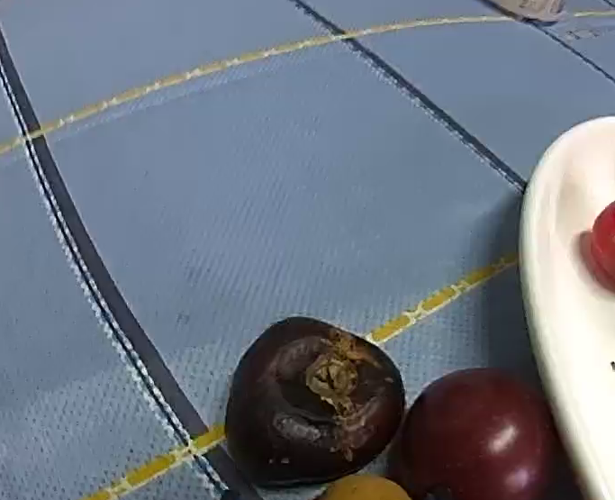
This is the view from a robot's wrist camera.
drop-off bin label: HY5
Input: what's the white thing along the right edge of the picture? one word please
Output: dish
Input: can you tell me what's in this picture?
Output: a blue cloth with dark and yellow lines, with a dark brown chestnut-like item and a dark red round one near the bottom, and part of a white dish holding something red on the right.
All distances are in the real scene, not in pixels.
Input: Compute the norm of the vector from the point at <411, 287> to the point at <577, 4>.
Output: Approx. 15.1 inches
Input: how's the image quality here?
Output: a bit soft and grainy
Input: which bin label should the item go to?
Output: it should go to the bin labelled HY5.
Input: Find the distance between the point at <412, 136> and the dark chestnut at <312, 399>.
Output: Approx. 5.6 inches
Input: What distance is the dark chestnut at <312, 399> from the camera at?
Output: Approx. 5.1 inches
